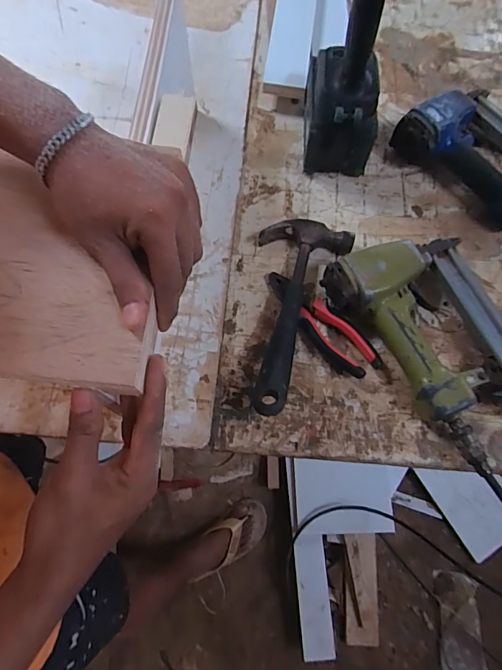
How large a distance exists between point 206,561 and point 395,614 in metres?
0.493

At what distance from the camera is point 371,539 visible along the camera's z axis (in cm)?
108.6

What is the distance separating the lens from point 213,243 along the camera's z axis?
1.686ft

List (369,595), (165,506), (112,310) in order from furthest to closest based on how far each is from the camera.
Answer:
(165,506), (369,595), (112,310)

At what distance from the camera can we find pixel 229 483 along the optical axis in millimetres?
1134

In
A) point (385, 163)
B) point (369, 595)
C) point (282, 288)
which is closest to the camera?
point (282, 288)

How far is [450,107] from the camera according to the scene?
51.9 centimetres

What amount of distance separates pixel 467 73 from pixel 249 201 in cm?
41.2

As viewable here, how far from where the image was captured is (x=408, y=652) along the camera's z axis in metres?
1.003

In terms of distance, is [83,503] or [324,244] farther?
[324,244]

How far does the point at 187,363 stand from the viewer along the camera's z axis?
460 millimetres

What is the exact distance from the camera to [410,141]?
538 mm

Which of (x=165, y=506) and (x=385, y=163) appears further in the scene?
(x=165, y=506)

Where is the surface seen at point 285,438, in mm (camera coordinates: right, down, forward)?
(37, 110, 436)

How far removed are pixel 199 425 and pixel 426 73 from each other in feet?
2.035

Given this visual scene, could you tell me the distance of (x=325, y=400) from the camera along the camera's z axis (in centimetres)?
45.0

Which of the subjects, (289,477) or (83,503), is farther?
(289,477)

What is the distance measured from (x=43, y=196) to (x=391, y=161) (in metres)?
0.462

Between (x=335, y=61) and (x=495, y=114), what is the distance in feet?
0.854

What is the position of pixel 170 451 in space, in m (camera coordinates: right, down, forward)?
(-0.231, 0.334, 1.174)

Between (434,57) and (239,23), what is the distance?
1.028 feet

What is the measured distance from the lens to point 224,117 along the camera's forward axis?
58.6 centimetres

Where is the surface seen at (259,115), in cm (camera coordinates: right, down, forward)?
(1.2, -32.0, 59.7)
